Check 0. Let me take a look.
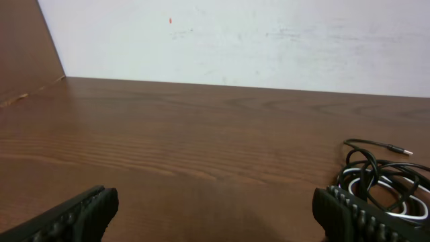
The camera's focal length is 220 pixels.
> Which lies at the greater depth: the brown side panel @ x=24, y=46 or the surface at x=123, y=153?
brown side panel @ x=24, y=46
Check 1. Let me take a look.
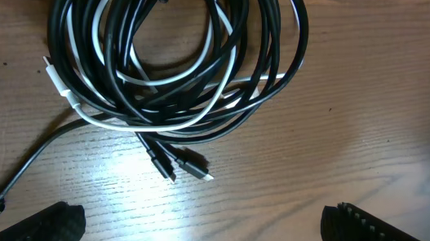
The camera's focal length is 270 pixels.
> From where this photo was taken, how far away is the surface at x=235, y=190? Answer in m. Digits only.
0.228
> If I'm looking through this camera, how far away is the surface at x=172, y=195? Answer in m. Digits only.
0.208
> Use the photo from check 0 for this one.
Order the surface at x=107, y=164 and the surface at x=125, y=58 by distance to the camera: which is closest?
surface at x=107, y=164
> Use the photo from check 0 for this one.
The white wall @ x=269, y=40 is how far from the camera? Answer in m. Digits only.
0.534
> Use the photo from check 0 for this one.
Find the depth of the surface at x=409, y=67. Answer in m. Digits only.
0.527
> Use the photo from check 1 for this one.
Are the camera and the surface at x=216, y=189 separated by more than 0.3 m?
no
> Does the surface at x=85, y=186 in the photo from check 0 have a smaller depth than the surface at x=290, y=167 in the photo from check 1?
no
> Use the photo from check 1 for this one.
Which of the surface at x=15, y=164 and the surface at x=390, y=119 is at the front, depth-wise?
surface at x=15, y=164
